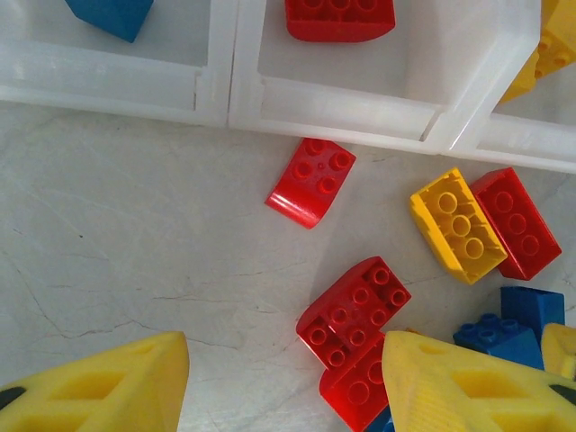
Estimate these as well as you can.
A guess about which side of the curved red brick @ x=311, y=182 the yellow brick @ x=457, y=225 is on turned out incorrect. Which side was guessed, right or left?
left
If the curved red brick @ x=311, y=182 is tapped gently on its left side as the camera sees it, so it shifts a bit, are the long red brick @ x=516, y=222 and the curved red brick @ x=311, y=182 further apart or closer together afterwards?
closer together
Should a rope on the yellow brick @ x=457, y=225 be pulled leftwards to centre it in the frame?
yes
